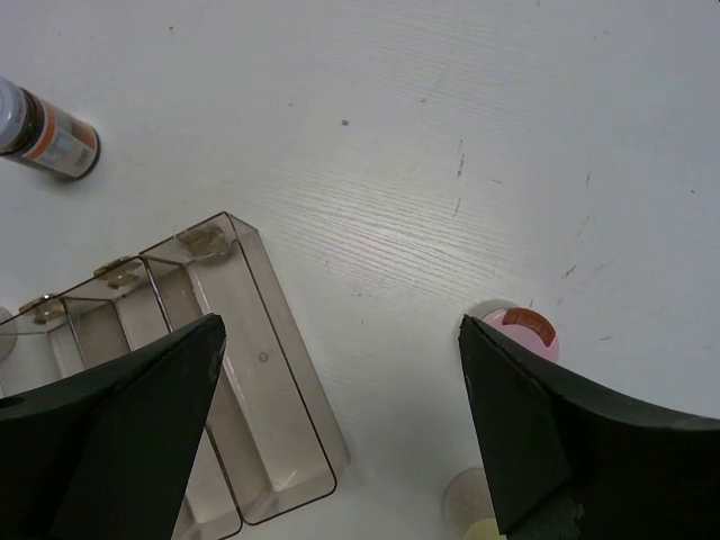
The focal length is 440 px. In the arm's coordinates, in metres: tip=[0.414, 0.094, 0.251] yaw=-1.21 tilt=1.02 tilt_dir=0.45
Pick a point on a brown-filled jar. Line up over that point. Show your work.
Brown-filled jar: at (43, 137)
Where the gripper would land: (392, 331)
Error right in the picture ≈ -0.291 m
Error up in the picture ≈ 0.160 m
Picture right, in the arm's axes = (cos(yaw), sin(yaw)) = (cos(-1.21), sin(-1.21)) = (0.353, -0.936)
Picture up, in the arm's axes = (-sin(yaw), cos(yaw)) = (0.936, 0.353)
Move = error right × picture right + error up × picture up = -0.291 × (0.353, -0.936) + 0.160 × (0.936, 0.353) = (0.047, 0.329) m
Goal = tip + move = (0.414, 0.094) + (0.047, 0.329) = (0.461, 0.423) m
Length of the move = √(0.047² + 0.329²) = 0.332 m
Lined up before the move (within 0.02 m)? 0.332 ≥ 0.02, so no
